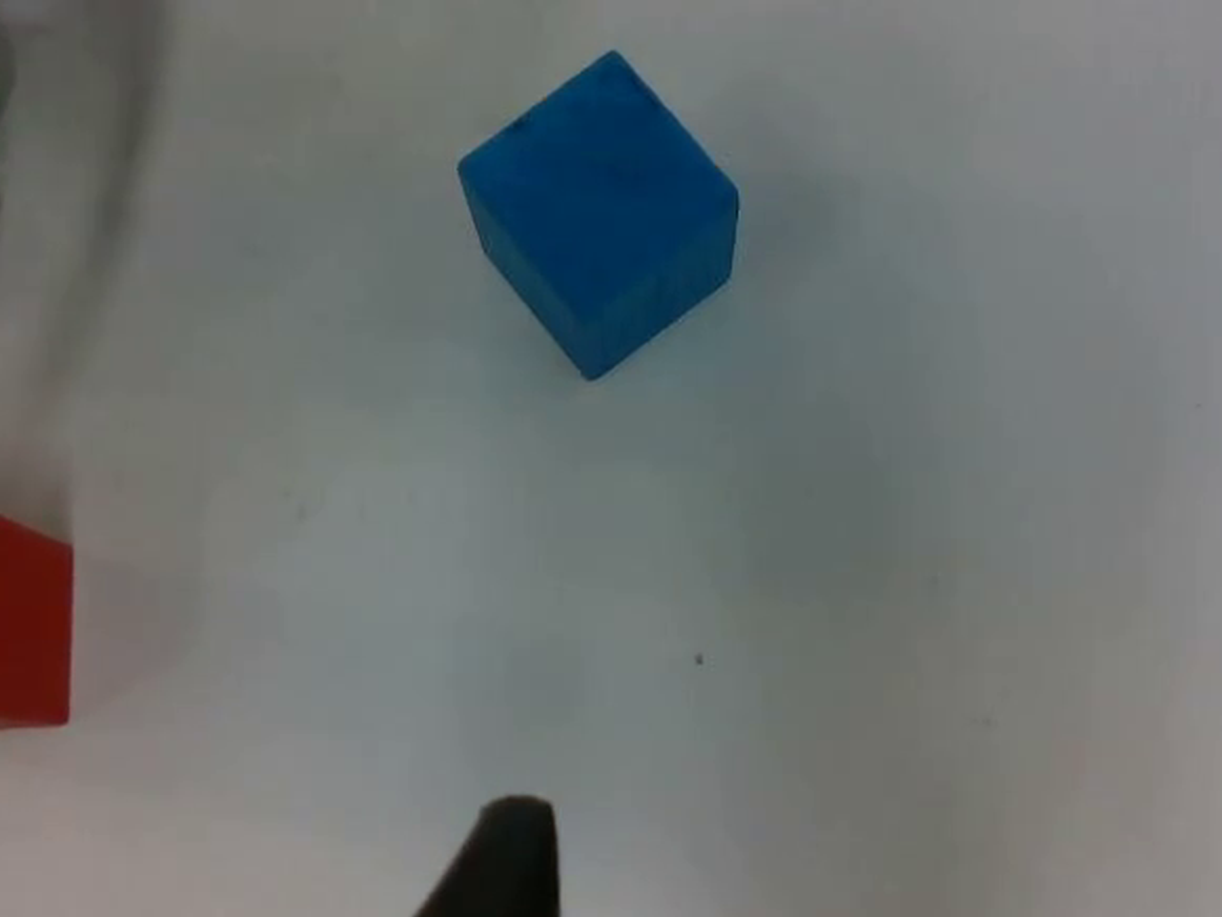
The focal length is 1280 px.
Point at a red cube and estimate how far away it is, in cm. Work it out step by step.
Position in the image: (3, 619)
Opposite edges: (7, 518), (7, 726)
Apparent size = 726 − 518 = 208 px
Physical size ≈ 4.9 cm
Distance = focal length × physical size ÷ apparent size = 1280 × 4.9 ÷ 208 = 30.2 cm
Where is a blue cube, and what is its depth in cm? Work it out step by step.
Position in the image: (598, 211)
Opposite edges: (528, 111), (682, 316)
Apparent size = √((682 − 528)² + (316 − 111)²) = 256 px
Physical size ≈ 6.7 cm
Distance = focal length × physical size ÷ apparent size = 1280 × 6.7 ÷ 256 = 33.5 cm
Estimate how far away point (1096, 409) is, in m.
0.344
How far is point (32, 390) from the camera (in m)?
0.355
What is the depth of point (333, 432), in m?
0.350
